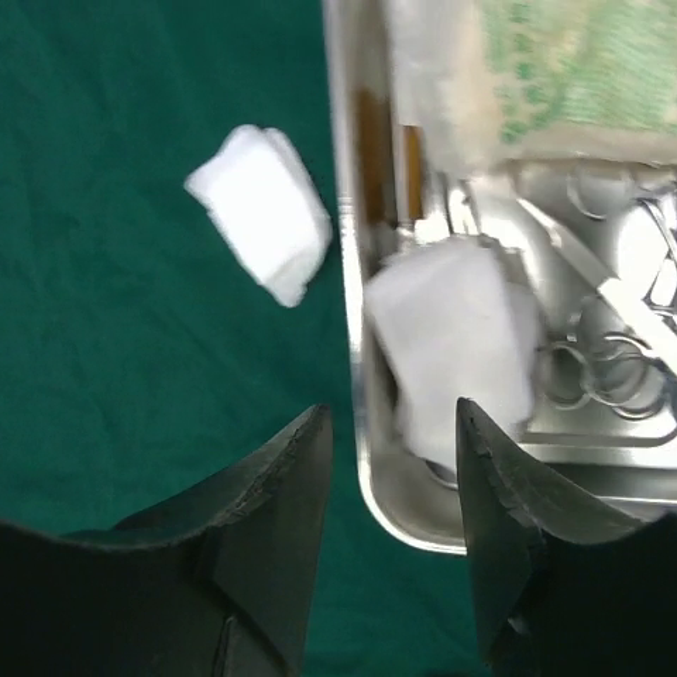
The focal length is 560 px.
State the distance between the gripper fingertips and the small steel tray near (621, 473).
129mm
